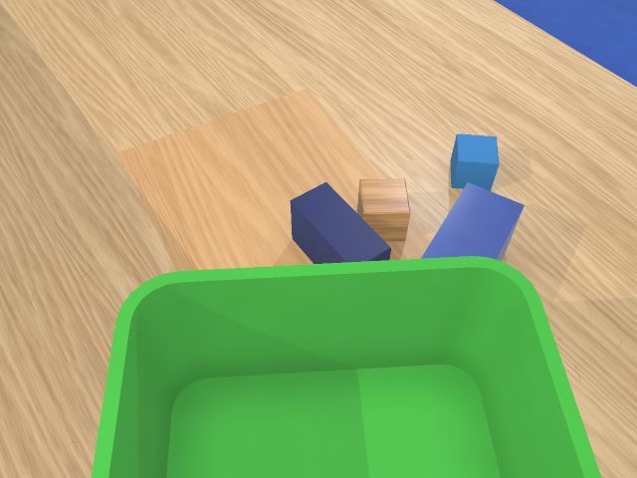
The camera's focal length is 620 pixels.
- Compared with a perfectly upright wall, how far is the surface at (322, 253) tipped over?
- 0°.
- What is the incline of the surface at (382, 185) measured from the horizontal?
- 0°.
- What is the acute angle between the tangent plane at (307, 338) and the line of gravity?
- 0°.
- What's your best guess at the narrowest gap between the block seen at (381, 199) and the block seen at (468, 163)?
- 55 mm.
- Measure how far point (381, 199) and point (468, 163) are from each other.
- 95 mm.
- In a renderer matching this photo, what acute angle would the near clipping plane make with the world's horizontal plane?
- 38°.
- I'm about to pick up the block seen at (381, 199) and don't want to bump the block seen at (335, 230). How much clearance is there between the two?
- 10 mm.
